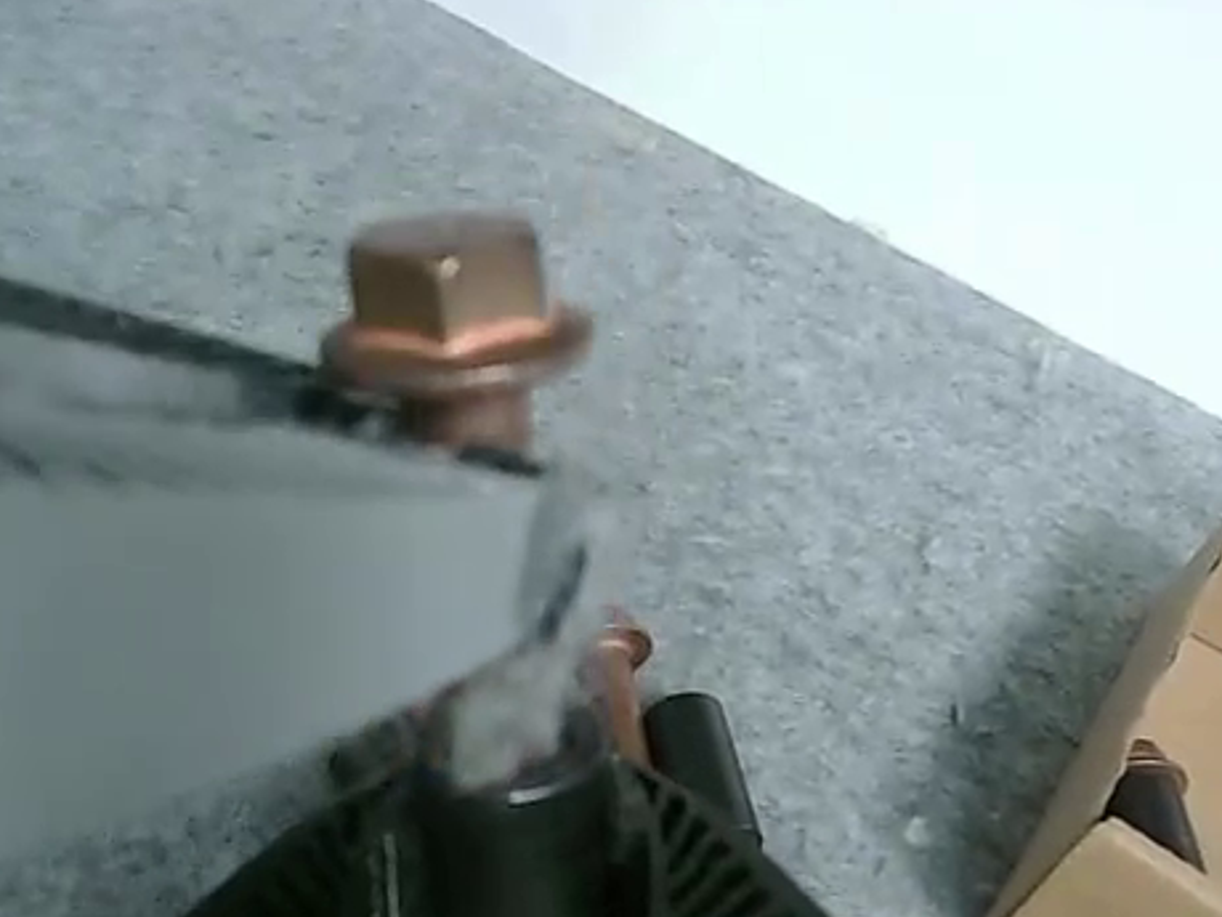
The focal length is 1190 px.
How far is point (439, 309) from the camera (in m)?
0.086
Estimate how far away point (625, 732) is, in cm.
24.4
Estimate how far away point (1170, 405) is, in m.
0.419
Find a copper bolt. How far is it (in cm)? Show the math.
Pixel: (452, 333)
Opposite edges: (349, 260), (552, 376)
Size in the image = sqrt((552 - 349)**2 + (376 - 260)**2) = 234 px
Actual size ~ 1.7 cm
Depth = focal length * actual size / size in the image = 1190 * 1.7 / 234 = 8.6 cm
